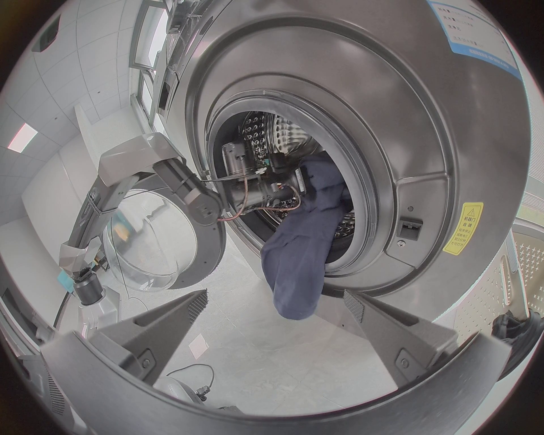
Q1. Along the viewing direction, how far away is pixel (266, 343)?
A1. 42.2 centimeters.

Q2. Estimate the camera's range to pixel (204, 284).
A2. 75.4 centimeters.

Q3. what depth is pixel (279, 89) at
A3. 10.8 centimeters.

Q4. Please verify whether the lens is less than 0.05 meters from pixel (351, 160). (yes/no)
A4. No.

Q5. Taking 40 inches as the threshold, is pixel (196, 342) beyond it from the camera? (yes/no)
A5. No.

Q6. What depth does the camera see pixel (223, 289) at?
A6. 68.7 centimeters.

